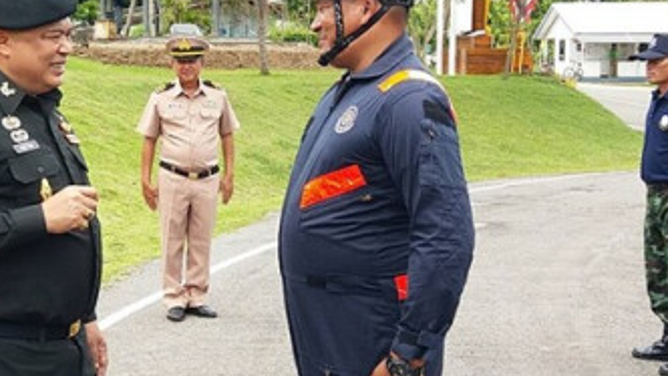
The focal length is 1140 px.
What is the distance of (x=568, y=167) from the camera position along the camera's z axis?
26.5 m

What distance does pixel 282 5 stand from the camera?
4640 centimetres

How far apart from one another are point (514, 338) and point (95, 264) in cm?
508

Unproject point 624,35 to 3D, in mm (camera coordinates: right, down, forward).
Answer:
(17060, -9060, 68819)

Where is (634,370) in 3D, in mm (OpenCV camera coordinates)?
(1953, 1194, 7696)

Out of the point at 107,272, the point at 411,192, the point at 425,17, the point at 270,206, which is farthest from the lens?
the point at 425,17

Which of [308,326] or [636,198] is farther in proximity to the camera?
[636,198]

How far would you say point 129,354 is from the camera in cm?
774

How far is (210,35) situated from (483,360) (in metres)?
30.2

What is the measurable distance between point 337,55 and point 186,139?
17.5ft

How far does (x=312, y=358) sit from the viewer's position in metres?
3.79

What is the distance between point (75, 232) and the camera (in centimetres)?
381

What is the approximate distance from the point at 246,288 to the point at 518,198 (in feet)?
30.6

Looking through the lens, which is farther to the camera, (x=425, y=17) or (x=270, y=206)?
(x=425, y=17)

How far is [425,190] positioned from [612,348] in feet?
17.1

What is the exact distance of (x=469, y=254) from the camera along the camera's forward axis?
355cm

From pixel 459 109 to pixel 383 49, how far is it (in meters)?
28.9

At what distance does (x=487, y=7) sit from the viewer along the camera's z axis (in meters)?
57.0

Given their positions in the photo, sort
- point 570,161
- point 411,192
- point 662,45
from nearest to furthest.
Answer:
1. point 411,192
2. point 662,45
3. point 570,161

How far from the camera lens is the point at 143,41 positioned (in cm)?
3357

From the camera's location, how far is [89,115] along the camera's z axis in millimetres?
20658

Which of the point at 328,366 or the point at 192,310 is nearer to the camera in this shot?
the point at 328,366

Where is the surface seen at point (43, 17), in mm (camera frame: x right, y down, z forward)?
(-980, -577, 3754)
